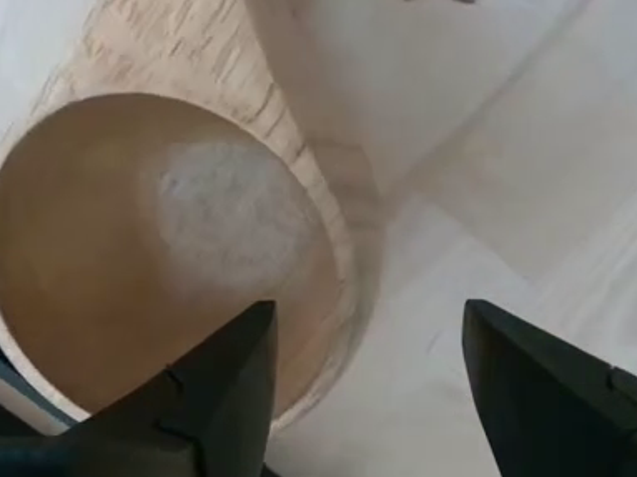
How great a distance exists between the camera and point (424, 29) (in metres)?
0.148

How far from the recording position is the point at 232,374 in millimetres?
73

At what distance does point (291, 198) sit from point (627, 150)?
0.098 m

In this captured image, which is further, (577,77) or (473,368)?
(577,77)

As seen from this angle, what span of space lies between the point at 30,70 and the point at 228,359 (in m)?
0.139

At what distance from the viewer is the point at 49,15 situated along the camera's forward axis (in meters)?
0.163

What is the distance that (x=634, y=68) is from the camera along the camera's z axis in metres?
0.143

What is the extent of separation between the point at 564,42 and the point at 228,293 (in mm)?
127

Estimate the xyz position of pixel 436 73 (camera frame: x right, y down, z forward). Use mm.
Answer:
(33, -47, 151)

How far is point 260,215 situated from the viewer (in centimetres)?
17.2

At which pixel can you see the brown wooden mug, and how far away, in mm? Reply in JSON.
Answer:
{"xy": [155, 246], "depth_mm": 178}

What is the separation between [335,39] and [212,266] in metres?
0.082

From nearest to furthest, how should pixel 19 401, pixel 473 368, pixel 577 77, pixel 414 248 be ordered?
pixel 473 368
pixel 577 77
pixel 414 248
pixel 19 401

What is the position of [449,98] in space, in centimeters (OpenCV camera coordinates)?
(3.8, -4.0, 15.3)

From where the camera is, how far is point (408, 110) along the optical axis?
0.156 metres

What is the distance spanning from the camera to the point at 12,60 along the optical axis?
169 millimetres

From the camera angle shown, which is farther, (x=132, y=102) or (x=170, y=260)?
(x=170, y=260)

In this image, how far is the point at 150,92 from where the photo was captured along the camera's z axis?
10.2 centimetres
